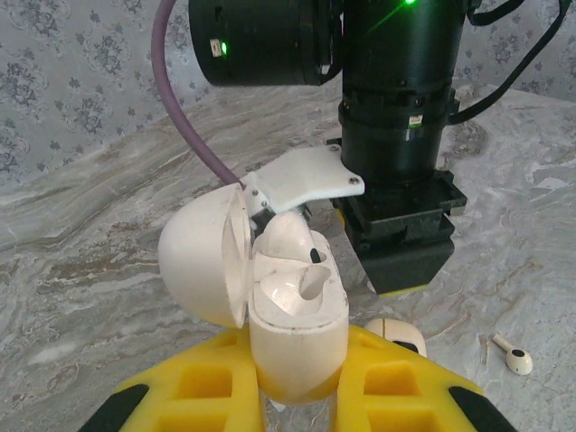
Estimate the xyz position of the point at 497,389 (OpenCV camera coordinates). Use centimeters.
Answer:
(14.1, 11.7, 23.3)

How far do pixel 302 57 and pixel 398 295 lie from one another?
207 millimetres

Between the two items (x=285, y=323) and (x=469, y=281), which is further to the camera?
(x=469, y=281)

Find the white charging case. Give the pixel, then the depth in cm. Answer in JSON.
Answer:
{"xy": [297, 335], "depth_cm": 6.2}

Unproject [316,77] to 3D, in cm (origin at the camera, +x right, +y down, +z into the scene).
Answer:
(1.4, -6.8, 17.4)

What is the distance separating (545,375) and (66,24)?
596 millimetres

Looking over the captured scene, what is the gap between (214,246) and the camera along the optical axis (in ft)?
0.218

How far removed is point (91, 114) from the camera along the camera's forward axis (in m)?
0.495

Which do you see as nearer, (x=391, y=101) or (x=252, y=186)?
(x=391, y=101)

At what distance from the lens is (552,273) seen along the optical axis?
11.74 inches

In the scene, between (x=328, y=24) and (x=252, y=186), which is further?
(x=252, y=186)

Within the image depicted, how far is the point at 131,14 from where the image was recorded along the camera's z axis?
1.583 ft

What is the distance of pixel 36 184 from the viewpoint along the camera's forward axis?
0.437 metres

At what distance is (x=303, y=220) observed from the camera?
9.1 centimetres

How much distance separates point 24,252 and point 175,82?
1.130 ft

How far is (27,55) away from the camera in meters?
0.415

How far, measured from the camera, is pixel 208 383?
2.71 inches
